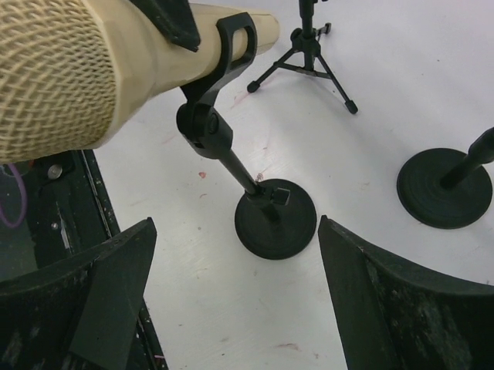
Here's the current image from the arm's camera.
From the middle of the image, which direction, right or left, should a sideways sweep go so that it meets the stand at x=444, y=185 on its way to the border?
right
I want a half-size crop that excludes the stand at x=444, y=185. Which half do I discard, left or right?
right
